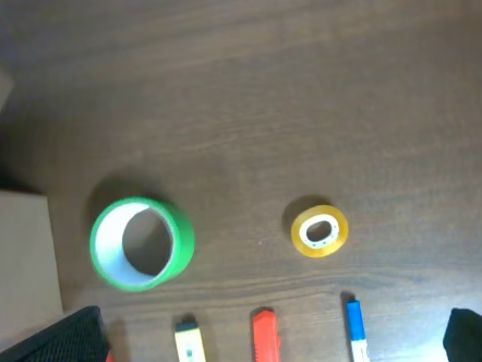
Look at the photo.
1. For someone facing the camera, would it be right to tell them the yellow tape roll at <316, 249> is on their left compared to the green tape roll at <115, 268>?
yes
2. If the yellow tape roll at <316, 249> tows the green tape roll at <115, 268> behind it, which way is the pair heading in the image, left or right?
right
